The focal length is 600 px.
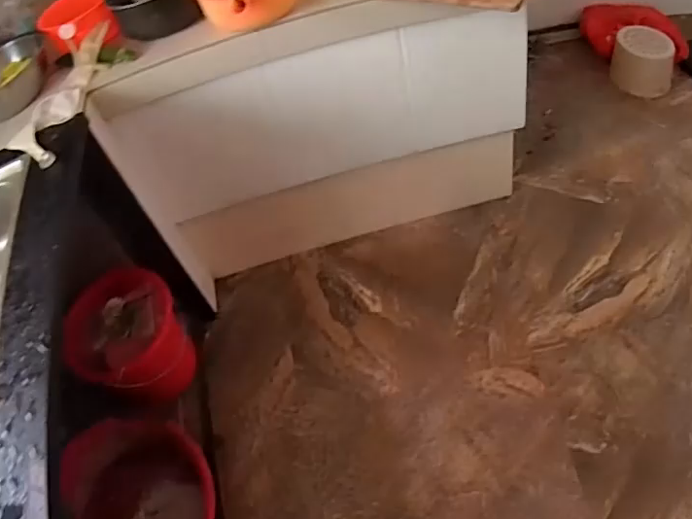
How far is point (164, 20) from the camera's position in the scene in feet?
3.74

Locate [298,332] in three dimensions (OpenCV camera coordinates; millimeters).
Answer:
(-130, 198, 1628)

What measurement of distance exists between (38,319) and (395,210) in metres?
1.13

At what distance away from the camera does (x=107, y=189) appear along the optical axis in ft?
3.97

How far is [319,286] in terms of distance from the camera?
1706 millimetres

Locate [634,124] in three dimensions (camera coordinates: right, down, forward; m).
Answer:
(1.016, -0.512, 1.938)

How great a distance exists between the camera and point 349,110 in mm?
1406

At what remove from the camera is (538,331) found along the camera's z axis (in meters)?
1.50

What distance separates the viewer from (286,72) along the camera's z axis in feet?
4.19

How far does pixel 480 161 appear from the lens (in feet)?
5.47

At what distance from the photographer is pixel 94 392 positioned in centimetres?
122.4

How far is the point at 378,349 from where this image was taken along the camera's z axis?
1.54m

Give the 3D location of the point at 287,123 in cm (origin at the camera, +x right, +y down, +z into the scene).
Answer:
(-14.0, -32.9, 141.9)
